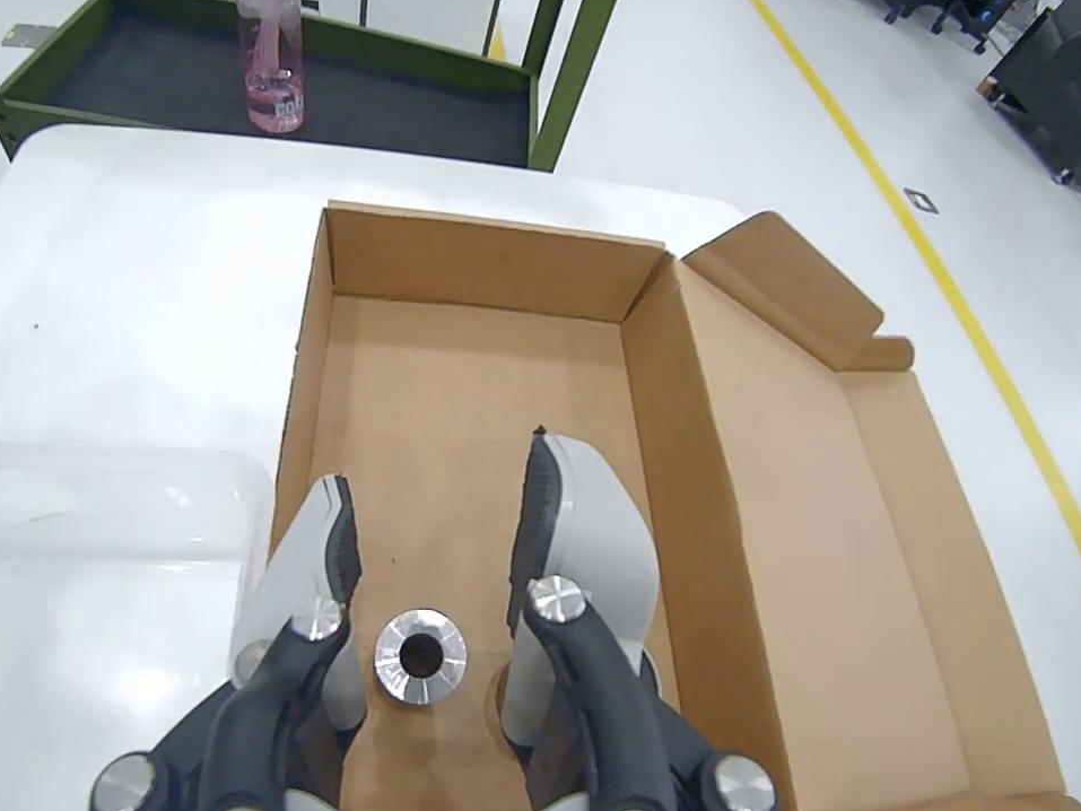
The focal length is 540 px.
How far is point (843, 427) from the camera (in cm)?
38.4
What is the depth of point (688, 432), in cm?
30.0
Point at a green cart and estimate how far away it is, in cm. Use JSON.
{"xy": [96, 20], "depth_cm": 73.7}
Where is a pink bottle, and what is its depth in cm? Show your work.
Pixel: (275, 29)
Opposite edges: (239, 29), (300, 26)
Apparent size = √((300 − 239)² + (29 − 26)²) = 61 px
Actual size ≈ 7.4 cm
Distance from the camera = focal length × actual size / apparent size = 540 × 7.4 / 61 = 65.5 cm
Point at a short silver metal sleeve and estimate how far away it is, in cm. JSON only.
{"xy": [418, 659], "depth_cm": 23.3}
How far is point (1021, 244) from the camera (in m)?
1.821
